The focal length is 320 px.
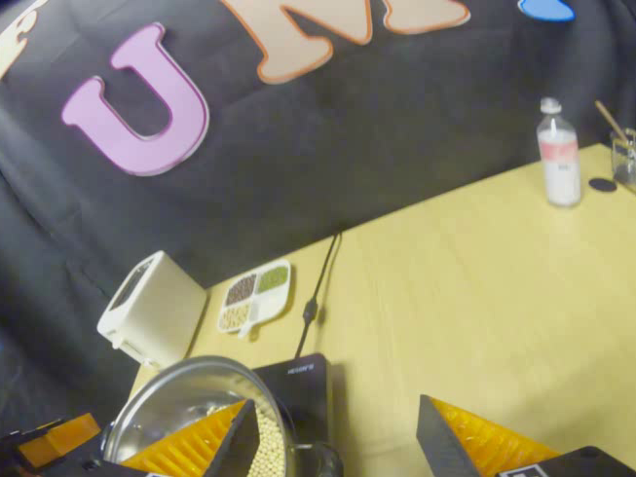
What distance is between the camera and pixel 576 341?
227mm

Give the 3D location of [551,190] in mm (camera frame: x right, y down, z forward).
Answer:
(361, -101, 387)

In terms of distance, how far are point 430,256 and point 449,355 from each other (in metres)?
0.195

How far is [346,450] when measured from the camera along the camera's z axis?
0.261 meters

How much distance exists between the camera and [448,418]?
104 millimetres

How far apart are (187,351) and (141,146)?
456 millimetres

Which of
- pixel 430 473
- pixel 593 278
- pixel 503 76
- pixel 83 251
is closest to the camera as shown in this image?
pixel 430 473

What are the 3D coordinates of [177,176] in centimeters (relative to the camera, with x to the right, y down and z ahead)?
(-25.6, -13.6, 52.7)

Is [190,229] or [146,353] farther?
[190,229]

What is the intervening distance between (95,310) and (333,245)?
648 mm

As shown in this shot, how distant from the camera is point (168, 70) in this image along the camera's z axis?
40.8cm

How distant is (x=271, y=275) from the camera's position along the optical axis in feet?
1.943

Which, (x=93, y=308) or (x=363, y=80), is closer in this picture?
(x=363, y=80)

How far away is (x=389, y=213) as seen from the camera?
1.992 ft

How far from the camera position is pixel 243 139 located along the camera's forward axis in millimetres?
503

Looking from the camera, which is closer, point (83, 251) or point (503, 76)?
point (503, 76)

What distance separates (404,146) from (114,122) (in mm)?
526

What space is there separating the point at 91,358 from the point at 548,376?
1057 millimetres

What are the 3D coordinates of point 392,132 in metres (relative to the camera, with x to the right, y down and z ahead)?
(0.123, -0.210, 0.502)

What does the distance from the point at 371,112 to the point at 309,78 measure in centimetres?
12.1

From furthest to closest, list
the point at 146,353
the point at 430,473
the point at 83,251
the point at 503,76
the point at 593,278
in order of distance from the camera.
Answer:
the point at 83,251, the point at 146,353, the point at 503,76, the point at 593,278, the point at 430,473

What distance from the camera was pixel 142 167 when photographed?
0.508 metres

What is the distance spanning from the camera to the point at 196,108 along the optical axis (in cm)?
45.8
